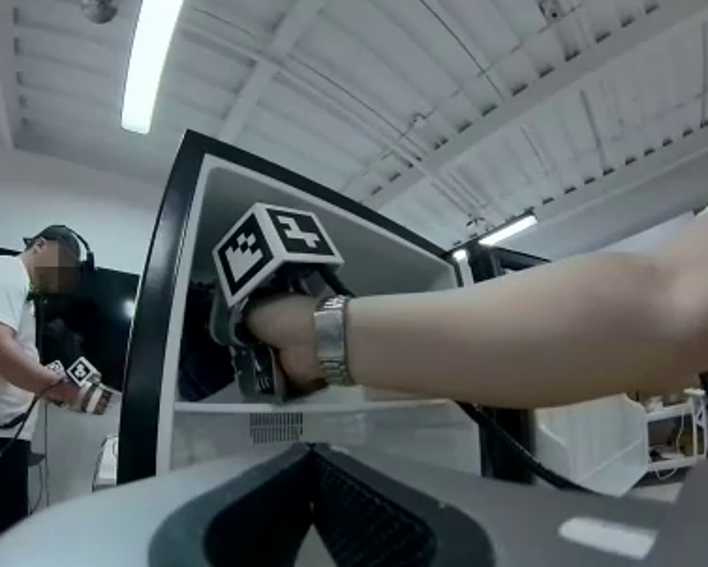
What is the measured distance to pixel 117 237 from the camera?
171.3 centimetres

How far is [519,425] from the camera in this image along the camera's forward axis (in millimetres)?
321

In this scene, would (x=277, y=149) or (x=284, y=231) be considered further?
(x=277, y=149)

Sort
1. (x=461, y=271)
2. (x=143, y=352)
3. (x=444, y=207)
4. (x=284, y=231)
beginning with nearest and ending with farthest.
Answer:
(x=143, y=352) → (x=284, y=231) → (x=461, y=271) → (x=444, y=207)

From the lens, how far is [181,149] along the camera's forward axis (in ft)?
0.64

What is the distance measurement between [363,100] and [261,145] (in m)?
0.84

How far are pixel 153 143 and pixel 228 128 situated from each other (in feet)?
2.34

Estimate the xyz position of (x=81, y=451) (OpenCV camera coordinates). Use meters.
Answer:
(-1.561, 0.988, 1.034)

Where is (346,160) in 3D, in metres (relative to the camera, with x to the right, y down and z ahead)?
(-0.044, -1.051, 2.359)

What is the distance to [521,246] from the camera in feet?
11.28

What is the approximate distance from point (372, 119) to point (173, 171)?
2.14 metres

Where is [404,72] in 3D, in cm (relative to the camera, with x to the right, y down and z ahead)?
(37.5, -138.8, 168.3)

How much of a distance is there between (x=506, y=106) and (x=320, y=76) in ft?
4.46

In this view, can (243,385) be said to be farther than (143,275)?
Yes

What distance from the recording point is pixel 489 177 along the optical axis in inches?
103.83

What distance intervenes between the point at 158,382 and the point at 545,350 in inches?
8.72

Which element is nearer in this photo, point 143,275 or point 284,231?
point 143,275

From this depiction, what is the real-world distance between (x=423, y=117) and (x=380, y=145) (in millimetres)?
406

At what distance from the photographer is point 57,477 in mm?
864

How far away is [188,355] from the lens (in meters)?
0.27

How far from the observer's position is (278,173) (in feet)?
0.85

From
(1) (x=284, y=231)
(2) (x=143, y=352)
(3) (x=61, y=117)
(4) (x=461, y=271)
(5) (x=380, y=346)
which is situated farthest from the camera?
(3) (x=61, y=117)

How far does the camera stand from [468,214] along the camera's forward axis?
10.079ft
